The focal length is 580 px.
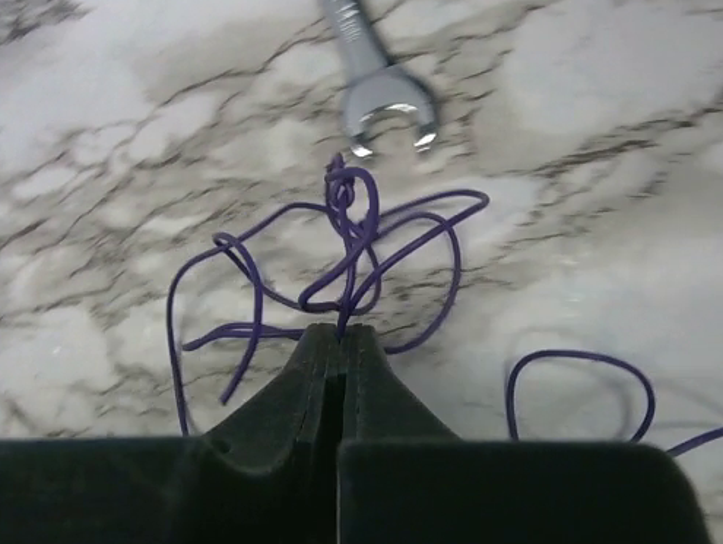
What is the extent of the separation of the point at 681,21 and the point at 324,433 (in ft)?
0.518

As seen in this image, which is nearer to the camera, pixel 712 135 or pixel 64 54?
pixel 712 135

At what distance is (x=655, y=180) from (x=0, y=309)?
0.680 feet

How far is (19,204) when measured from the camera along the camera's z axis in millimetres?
192

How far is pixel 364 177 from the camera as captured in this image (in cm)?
17.3

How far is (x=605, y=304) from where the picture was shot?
15.8 cm

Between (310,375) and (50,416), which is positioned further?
(50,416)

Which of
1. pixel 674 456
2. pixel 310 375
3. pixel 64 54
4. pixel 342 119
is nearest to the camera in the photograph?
pixel 310 375

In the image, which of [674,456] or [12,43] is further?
[12,43]

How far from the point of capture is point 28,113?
0.195 metres

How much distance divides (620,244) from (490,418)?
61 mm

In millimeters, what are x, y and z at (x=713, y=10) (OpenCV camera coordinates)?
(101, -75, 161)

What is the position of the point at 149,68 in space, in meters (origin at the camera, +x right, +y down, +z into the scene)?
(-0.070, -0.067, 0.189)

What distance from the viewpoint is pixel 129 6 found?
7.57 inches

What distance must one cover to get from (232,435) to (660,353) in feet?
0.408

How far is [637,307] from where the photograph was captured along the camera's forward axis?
0.156 meters

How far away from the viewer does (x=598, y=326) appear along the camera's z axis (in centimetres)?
15.8

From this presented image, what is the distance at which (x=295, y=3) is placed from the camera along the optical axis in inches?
7.18

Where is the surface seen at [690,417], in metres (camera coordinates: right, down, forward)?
(0.088, 0.039, 0.152)

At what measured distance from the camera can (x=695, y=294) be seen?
154mm

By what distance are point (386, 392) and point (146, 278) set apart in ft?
0.369

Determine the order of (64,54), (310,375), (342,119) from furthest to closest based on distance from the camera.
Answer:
(64,54)
(342,119)
(310,375)

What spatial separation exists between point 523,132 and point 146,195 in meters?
0.119
